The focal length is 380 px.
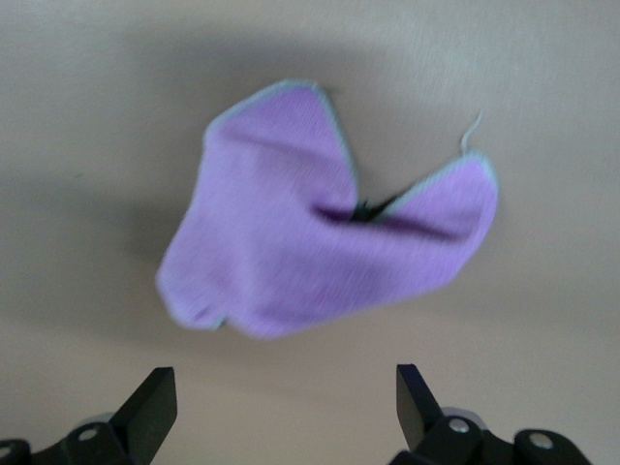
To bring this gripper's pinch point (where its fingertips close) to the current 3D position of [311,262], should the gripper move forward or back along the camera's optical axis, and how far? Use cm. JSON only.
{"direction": "forward", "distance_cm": 7.2}

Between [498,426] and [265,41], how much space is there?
0.333 metres

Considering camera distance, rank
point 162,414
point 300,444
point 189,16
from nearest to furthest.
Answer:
1. point 162,414
2. point 189,16
3. point 300,444

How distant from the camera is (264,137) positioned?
0.223 m

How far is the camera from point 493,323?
0.264m

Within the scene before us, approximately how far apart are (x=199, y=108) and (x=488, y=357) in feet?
0.869

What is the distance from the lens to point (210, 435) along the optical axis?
341 mm

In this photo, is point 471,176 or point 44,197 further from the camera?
point 44,197

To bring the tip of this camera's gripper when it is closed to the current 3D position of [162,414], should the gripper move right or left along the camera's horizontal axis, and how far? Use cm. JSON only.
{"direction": "left", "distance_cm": 4.4}

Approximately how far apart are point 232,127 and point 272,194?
0.047m

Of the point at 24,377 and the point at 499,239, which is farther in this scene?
the point at 24,377

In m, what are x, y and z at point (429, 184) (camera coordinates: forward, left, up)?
(0.225, -0.070, 0.030)

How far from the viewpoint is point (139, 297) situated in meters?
0.287

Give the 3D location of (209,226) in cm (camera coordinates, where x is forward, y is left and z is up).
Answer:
(24.4, 6.7, 0.5)

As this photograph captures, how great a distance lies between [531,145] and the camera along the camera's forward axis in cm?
21.5

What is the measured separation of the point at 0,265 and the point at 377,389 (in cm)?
31.1

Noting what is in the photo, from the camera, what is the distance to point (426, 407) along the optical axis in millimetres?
115

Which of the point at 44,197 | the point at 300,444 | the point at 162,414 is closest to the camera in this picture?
the point at 162,414

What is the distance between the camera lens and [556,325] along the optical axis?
0.851 ft

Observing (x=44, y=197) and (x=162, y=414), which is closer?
(x=162, y=414)

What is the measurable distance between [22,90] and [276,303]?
209mm

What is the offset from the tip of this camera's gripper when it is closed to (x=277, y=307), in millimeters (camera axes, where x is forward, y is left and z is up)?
(88, 13, 10)

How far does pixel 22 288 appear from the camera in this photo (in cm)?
29.5

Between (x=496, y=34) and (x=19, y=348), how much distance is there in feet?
1.392

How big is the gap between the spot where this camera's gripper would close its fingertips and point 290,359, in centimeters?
13.8

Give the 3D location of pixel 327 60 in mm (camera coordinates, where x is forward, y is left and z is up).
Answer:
(208, -9, 97)

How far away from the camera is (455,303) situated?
0.261m
